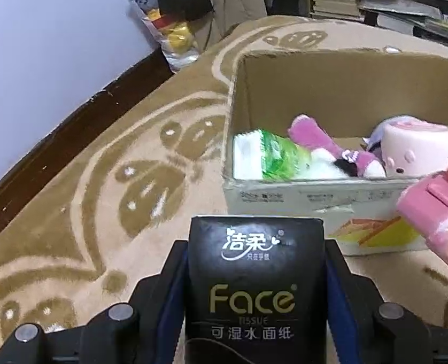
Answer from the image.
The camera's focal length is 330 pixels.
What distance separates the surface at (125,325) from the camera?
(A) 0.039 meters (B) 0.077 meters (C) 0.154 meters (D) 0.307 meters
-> (B)
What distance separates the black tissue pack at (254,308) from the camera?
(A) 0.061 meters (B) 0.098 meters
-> (B)
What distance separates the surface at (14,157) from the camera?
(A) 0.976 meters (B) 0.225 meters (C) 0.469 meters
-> (A)
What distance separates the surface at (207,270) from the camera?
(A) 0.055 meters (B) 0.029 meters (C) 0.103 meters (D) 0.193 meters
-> (C)
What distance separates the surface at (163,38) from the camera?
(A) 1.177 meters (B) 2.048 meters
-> (A)
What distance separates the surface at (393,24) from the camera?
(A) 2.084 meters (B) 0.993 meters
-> (B)
